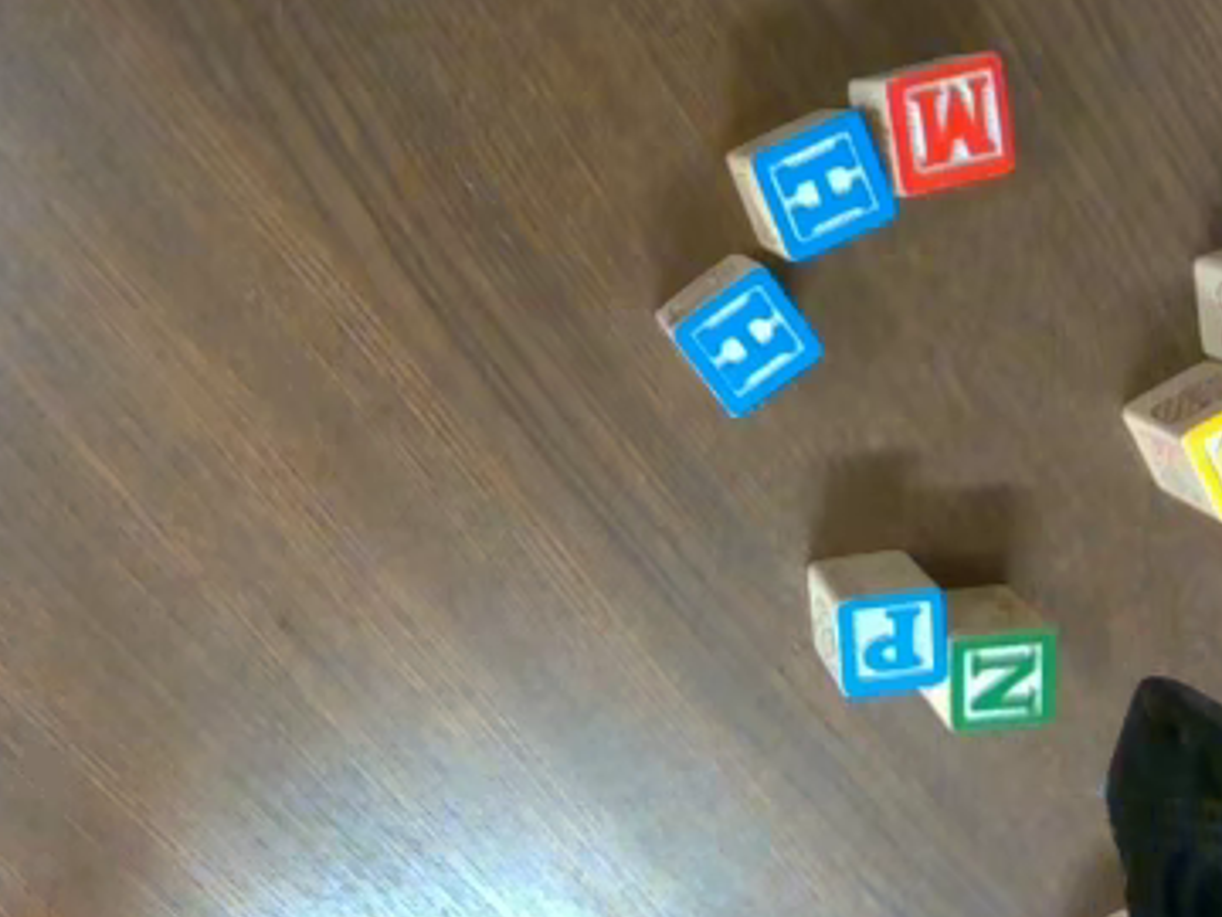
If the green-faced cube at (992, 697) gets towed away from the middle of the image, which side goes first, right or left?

right

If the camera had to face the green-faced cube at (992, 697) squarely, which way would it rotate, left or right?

right

